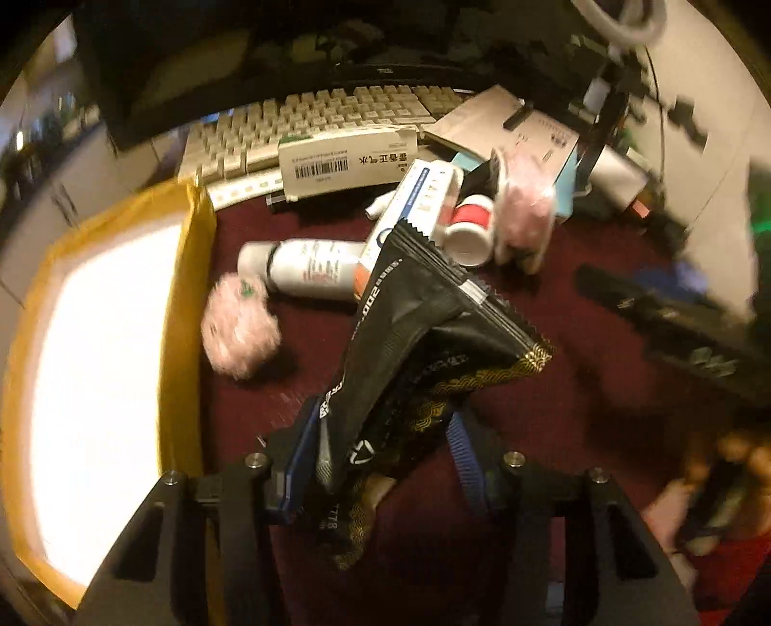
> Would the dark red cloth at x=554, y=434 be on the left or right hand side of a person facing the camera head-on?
left
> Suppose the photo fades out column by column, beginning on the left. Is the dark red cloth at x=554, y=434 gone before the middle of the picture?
no
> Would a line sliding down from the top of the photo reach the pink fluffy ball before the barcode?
no
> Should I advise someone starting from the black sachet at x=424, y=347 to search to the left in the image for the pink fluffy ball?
yes
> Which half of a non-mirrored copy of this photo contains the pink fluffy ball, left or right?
left
